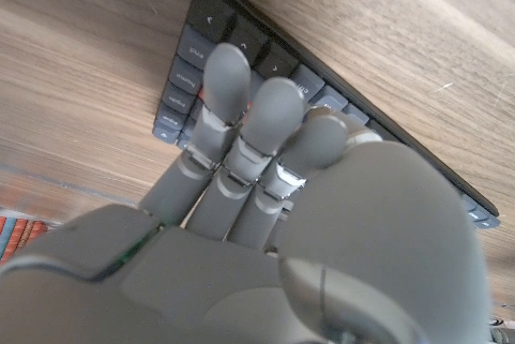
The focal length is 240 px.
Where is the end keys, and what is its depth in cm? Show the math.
Pixel: (200, 46)
Edge pixels: (185, 60), (201, 36)
Apparent size = sqrt((201 - 185)**2 + (60 - 36)**2) = 29 px
Physical size ~ 1.5 cm
Depth = focal length * physical size / apparent size = 240 * 1.5 / 29 = 12.4 cm
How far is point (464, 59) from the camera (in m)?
0.128
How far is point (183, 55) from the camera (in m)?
0.128
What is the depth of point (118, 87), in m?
0.180
